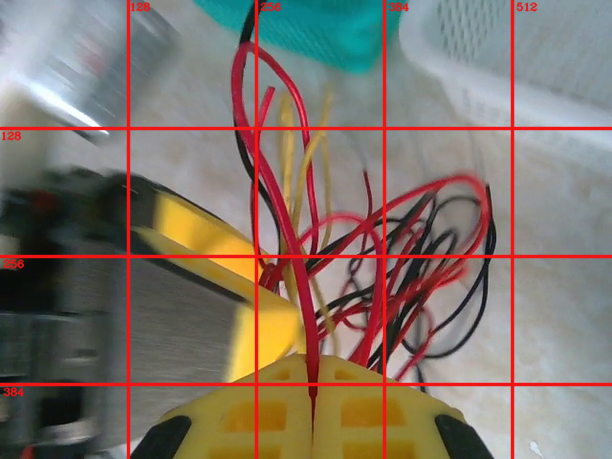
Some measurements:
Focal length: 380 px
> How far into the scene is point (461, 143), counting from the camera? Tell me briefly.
I'd say 0.311 meters.
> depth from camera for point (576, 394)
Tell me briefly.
0.245 meters from the camera.
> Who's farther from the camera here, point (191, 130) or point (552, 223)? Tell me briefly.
My answer is point (191, 130).
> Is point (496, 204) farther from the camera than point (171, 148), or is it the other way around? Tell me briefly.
I think point (171, 148).
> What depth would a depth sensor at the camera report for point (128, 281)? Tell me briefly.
Maybe 0.096 meters.
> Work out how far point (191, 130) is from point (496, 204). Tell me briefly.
Around 0.300 meters.
